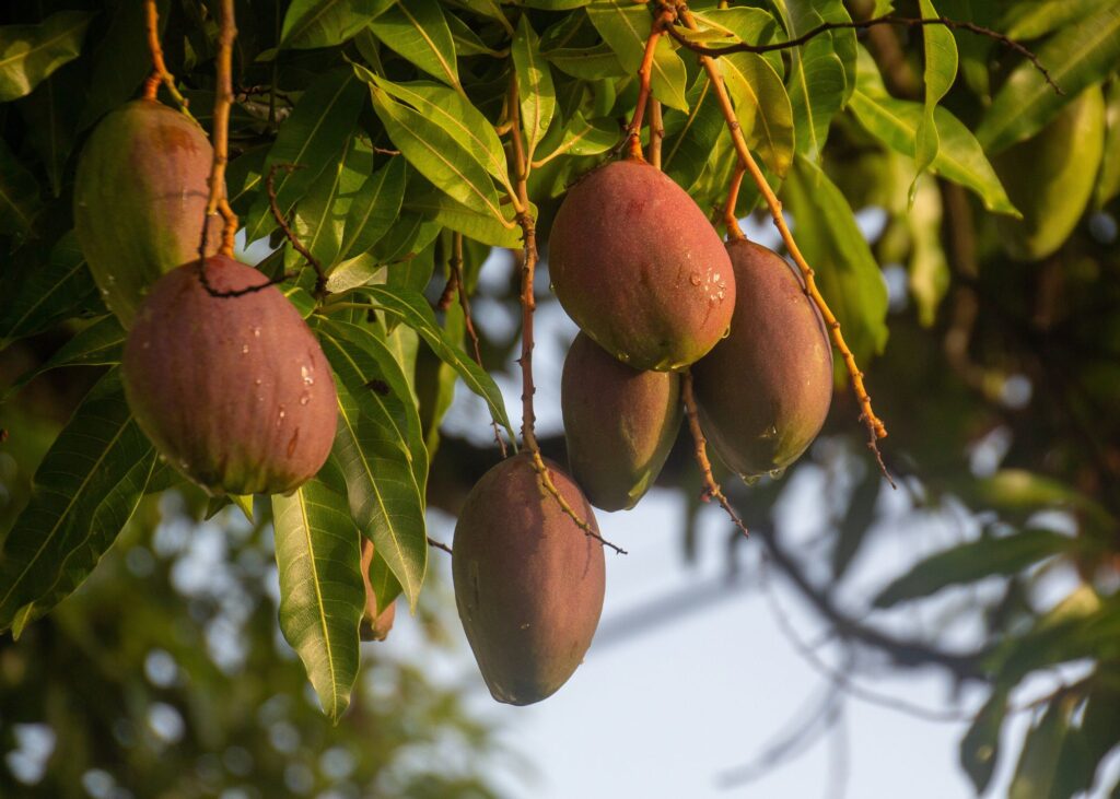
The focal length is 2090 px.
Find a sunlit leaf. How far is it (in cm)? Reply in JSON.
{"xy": [319, 588], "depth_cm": 98.8}
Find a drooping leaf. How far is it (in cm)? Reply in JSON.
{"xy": [380, 462], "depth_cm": 96.9}
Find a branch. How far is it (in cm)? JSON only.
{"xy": [865, 25], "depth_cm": 92.8}
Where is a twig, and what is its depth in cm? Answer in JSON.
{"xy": [527, 320], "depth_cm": 94.7}
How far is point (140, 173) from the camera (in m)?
0.837
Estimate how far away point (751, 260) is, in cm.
97.3
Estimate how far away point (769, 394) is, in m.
0.946
